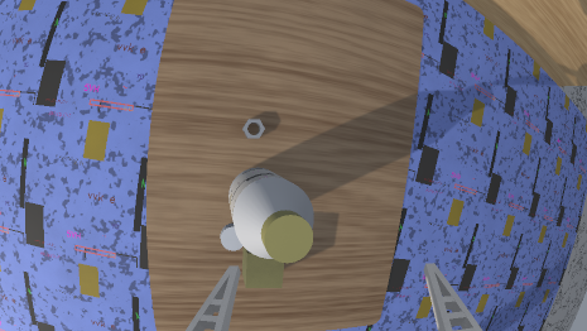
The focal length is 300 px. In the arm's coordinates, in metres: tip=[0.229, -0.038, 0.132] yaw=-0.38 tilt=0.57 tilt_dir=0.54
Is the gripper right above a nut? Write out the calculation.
Nut: at (260, 129)
Where the gripper would land: (308, 243)
Offset right in the picture ≈ -0.006 m
Offset up in the picture ≈ 0.073 m
Picture right, in the arm's axes = (cos(yaw), sin(yaw)) = (cos(-0.38), sin(-0.38)) = (0.929, -0.371)
Picture up, in the arm's axes = (-sin(yaw), cos(yaw)) = (0.371, 0.929)
Move = offset right × picture right + offset up × picture up = -0.006 × (0.929, -0.371) + 0.073 × (0.371, 0.929) = (0.022, 0.070) m
Target = tip + move = (0.229, -0.038) + (0.022, 0.070) = (0.251, 0.032) m
Distance to move = √(0.022² + 0.070²) = 0.073 m
Lined up (within 0.02 m)? 0.073 ≥ 0.02, so no
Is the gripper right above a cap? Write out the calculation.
Cap: at (230, 238)
Where the gripper would land: (308, 243)
Offset right in the picture ≈ -0.045 m
Offset up in the picture ≈ -0.034 m
Picture right, in the arm's axes = (cos(yaw), sin(yaw)) = (cos(-0.38), sin(-0.38)) = (0.929, -0.371)
Picture up, in the arm's axes = (-sin(yaw), cos(yaw)) = (0.371, 0.929)
Move = offset right × picture right + offset up × picture up = -0.045 × (0.929, -0.371) + (-0.034) × (0.371, 0.929) = (-0.054, -0.015) m
Target = tip + move = (0.229, -0.038) + (-0.054, -0.015) = (0.175, -0.053) m
Distance to move = √((-0.054)² + (-0.015)²) = 0.056 m
Lined up (within 0.02 m)? 0.056 ≥ 0.02, so no
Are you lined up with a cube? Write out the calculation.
Cube: at (261, 272)
Where the gripper would land: (308, 243)
Offset right in the picture ≈ -0.018 m
Offset up in the picture ≈ -0.065 m
Picture right, in the arm's axes = (cos(yaw), sin(yaw)) = (cos(-0.38), sin(-0.38)) = (0.929, -0.371)
Picture up, in the arm's axes = (-sin(yaw), cos(yaw)) = (0.371, 0.929)
Move = offset right × picture right + offset up × picture up = -0.018 × (0.929, -0.371) + (-0.065) × (0.371, 0.929) = (-0.041, -0.054) m
Target = tip + move = (0.229, -0.038) + (-0.041, -0.054) = (0.188, -0.092) m
Distance to move = √((-0.041)² + (-0.054)²) = 0.068 m
Lined up (within 0.02 m)? 0.068 ≥ 0.02, so no
